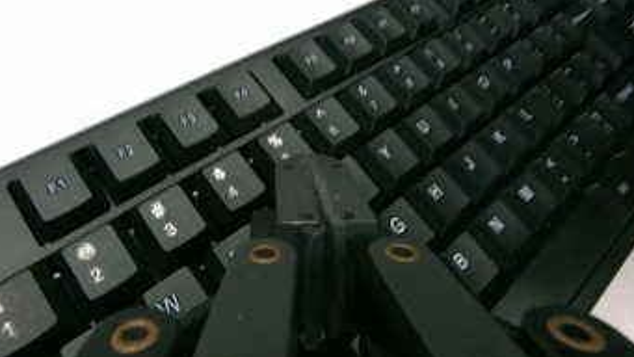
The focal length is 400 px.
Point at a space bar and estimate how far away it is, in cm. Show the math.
Pixel: (547, 285)
Endpoints: (544, 247), (584, 279)
Apparent span = √((584 - 544)² + (279 - 247)²) = 51 px
Real span ≈ 1.5 cm
Distance = focal length · real span / apparent span = 400 · 1.5 / 51 = 11.8 cm
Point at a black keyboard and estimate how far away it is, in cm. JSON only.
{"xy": [476, 90], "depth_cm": 14.6}
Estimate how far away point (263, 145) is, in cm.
11.4
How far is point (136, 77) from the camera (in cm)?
14.3
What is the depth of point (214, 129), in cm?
11.3
